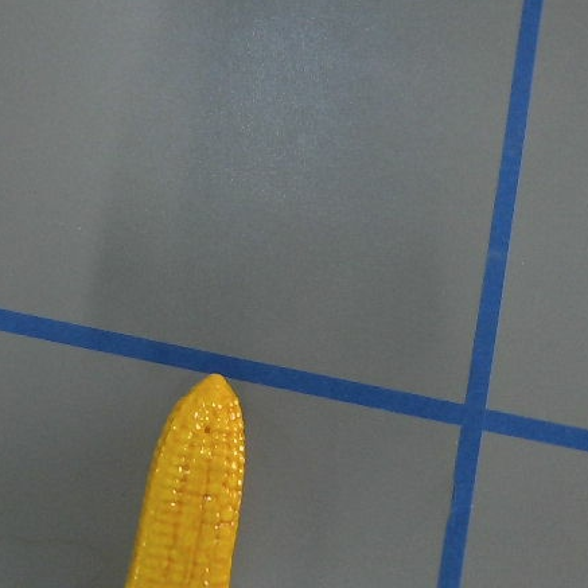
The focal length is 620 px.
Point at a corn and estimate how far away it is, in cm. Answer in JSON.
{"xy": [191, 507], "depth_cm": 24.4}
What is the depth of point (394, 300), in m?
0.295
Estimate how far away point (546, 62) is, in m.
0.313
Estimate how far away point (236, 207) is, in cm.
29.8
